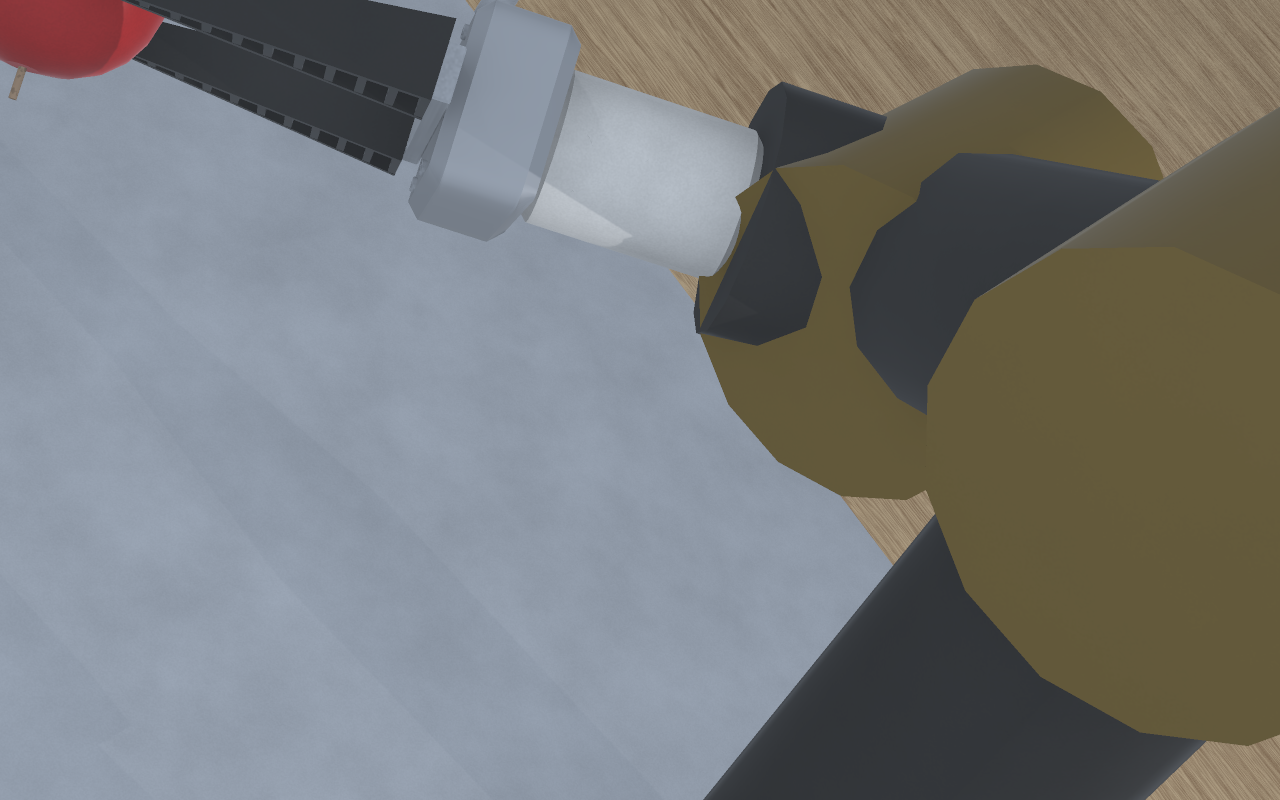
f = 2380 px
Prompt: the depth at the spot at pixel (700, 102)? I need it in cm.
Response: 267.4

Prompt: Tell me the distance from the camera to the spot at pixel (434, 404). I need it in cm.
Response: 107.1

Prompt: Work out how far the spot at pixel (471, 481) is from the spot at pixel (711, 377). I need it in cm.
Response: 16.7

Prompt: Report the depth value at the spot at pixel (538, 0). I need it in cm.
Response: 264.1

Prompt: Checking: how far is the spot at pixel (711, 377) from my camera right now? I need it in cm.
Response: 117.1

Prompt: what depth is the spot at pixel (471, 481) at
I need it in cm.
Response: 105.5

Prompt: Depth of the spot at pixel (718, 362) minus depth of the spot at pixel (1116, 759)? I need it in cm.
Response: 21.2

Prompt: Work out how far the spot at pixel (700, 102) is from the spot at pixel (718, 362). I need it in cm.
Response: 194.0

